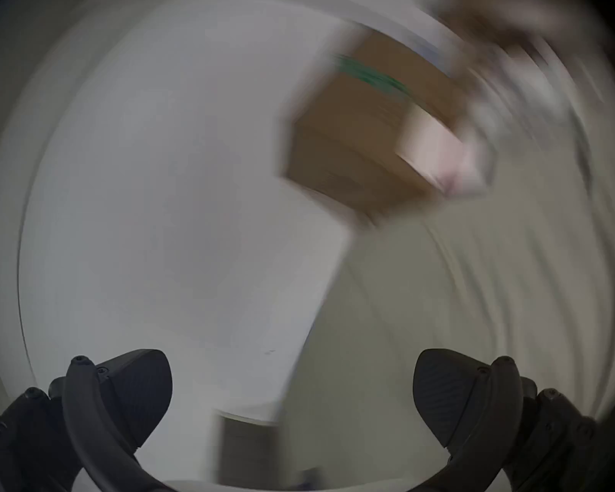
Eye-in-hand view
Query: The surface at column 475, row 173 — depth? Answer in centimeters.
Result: roughly 40.1 centimeters
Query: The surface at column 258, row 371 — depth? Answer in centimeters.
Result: roughly 111.0 centimeters
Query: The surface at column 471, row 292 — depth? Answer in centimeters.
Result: roughly 33.1 centimeters
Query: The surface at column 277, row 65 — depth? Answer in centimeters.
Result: roughly 107.5 centimeters
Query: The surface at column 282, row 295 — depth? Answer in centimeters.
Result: roughly 111.8 centimeters
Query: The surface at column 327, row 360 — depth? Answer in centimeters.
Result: roughly 88.2 centimeters
